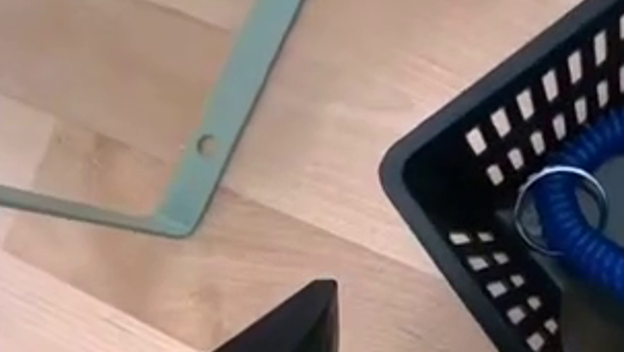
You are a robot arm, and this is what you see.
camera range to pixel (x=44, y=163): 24 cm
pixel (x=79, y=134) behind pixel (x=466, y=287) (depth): 10 cm
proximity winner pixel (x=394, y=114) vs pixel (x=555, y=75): Pixel (x=555, y=75)
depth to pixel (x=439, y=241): 13 cm
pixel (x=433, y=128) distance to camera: 14 cm
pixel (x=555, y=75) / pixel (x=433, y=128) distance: 3 cm
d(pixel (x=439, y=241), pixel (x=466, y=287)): 1 cm
